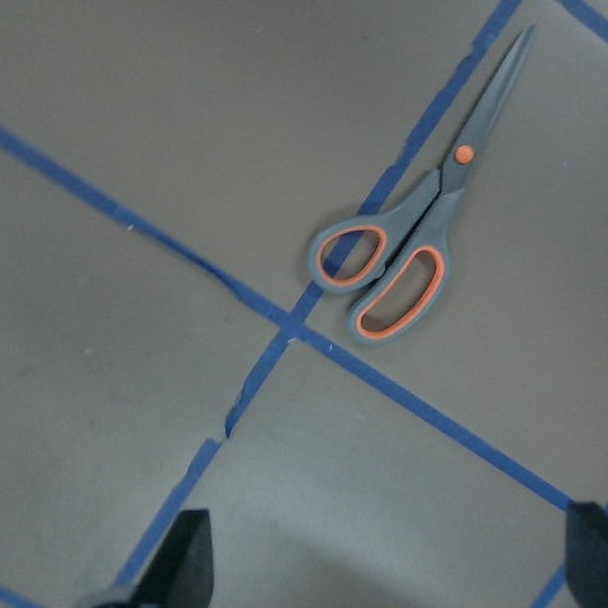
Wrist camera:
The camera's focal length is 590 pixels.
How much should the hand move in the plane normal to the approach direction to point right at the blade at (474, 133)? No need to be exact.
right: 6 cm, then up: 14 cm
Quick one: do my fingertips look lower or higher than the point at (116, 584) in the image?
higher
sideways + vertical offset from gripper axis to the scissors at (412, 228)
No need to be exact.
right: 3 cm, then up: 8 cm
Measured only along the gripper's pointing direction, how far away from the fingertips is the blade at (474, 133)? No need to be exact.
about 19 cm
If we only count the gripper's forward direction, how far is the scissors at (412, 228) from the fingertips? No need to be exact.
about 19 cm
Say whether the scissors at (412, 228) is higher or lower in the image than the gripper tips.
higher
